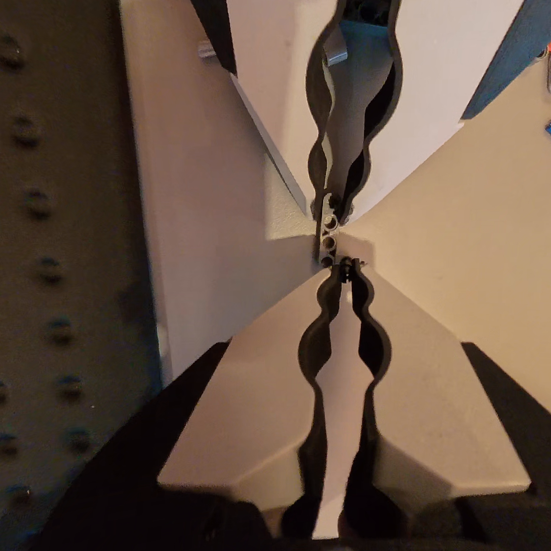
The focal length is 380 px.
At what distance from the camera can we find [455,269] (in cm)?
16.6

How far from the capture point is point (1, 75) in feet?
0.45

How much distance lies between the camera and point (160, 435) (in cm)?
7.4

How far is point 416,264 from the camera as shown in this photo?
16.6cm

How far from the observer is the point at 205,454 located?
2.71 inches

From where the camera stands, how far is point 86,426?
157mm

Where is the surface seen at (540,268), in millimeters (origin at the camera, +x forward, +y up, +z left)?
(166, 3, -129)

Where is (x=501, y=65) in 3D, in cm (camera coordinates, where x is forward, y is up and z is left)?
(8.6, 4.9, -5.4)

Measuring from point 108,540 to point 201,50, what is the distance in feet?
0.48

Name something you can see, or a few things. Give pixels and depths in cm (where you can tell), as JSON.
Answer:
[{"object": "black pin", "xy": [349, 264]}, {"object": "grey beam", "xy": [328, 232], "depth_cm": 15.8}]

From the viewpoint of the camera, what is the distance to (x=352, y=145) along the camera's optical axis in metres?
0.16

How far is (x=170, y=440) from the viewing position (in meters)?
0.07

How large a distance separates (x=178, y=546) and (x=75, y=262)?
113 millimetres
